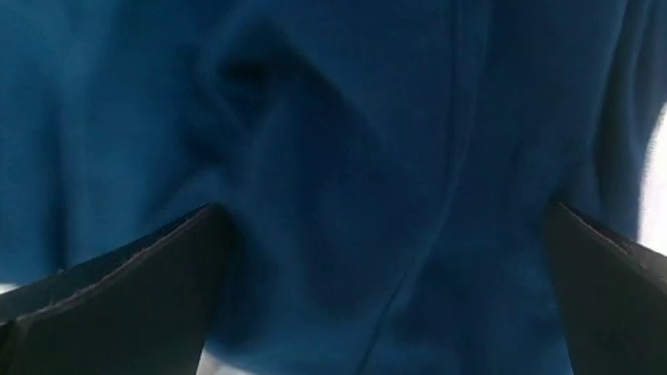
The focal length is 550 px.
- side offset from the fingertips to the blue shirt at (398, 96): right 0.5 cm
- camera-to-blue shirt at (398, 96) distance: 13.7 cm
